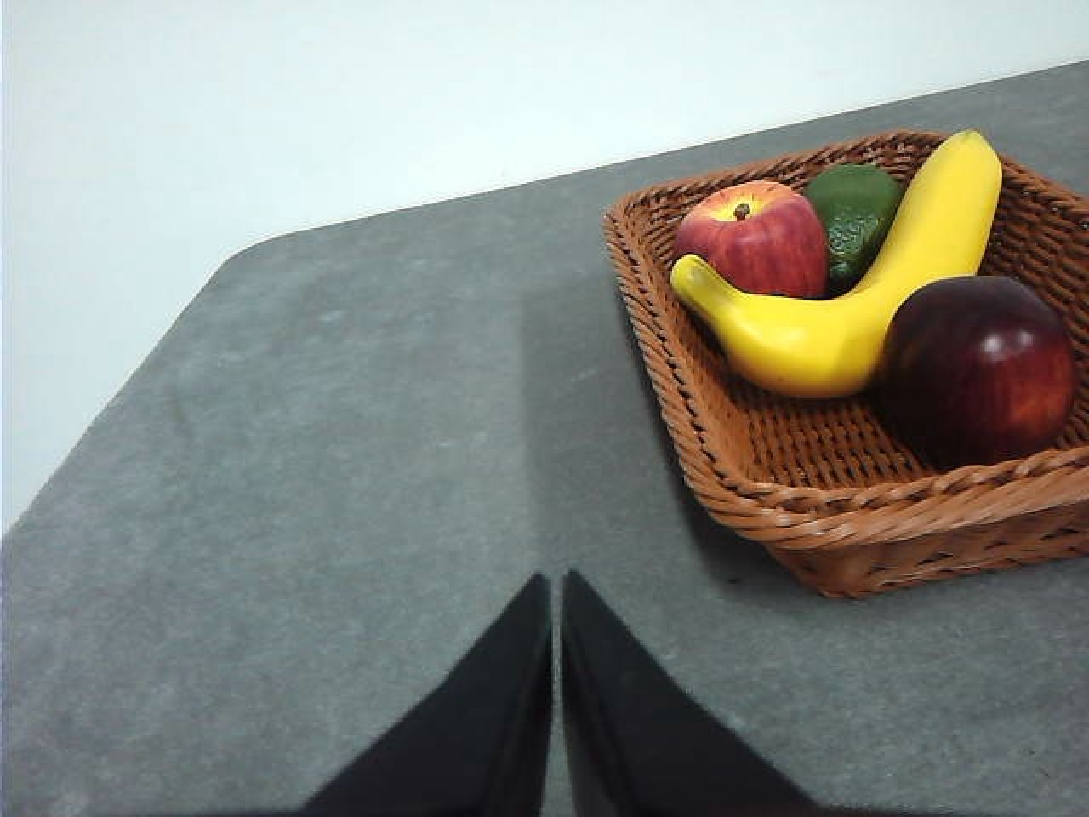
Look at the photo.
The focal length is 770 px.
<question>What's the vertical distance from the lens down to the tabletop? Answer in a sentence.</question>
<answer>The camera is 208 mm above the tabletop.</answer>
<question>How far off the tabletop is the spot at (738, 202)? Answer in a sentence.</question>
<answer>Measured up from the tabletop, the spot at (738, 202) is at 78 mm.</answer>
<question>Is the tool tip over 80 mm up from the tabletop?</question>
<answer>Yes</answer>
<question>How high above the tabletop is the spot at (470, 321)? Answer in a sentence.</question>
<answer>Relative to the tabletop, the height of the spot at (470, 321) is 0 mm.</answer>
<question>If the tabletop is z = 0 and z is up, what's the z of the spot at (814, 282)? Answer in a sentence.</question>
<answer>The spot at (814, 282) is 47 mm above the tabletop.</answer>
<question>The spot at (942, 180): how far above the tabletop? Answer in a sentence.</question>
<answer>Measured up from the tabletop, the spot at (942, 180) is at 71 mm.</answer>
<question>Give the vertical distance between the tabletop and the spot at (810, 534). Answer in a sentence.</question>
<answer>Relative to the tabletop, the height of the spot at (810, 534) is 57 mm.</answer>
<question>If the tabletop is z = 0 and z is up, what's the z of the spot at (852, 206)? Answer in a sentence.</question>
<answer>Relative to the tabletop, the height of the spot at (852, 206) is 60 mm.</answer>
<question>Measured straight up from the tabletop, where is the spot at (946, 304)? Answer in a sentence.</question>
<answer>Relative to the tabletop, the height of the spot at (946, 304) is 68 mm.</answer>
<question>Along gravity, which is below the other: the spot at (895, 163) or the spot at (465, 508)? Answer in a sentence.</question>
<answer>The one that's lower is the spot at (465, 508).</answer>
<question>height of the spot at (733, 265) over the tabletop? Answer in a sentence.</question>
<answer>Relative to the tabletop, the height of the spot at (733, 265) is 65 mm.</answer>
